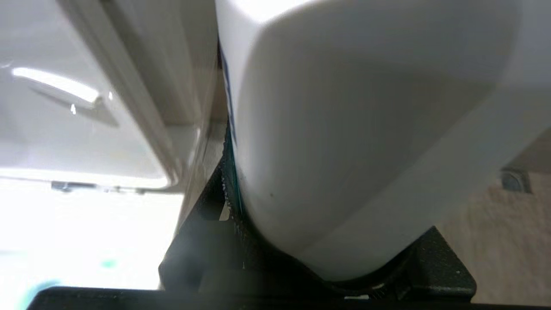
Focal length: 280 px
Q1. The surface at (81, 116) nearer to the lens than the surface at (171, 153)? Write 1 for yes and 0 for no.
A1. 1

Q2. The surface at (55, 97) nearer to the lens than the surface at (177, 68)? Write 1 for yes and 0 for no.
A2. 1

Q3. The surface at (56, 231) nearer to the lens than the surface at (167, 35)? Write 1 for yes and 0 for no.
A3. 0

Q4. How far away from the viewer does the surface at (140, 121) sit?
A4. 22.8 cm.

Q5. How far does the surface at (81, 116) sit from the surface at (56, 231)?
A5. 18.8 cm.

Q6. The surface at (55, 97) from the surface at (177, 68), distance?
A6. 10.0 cm.

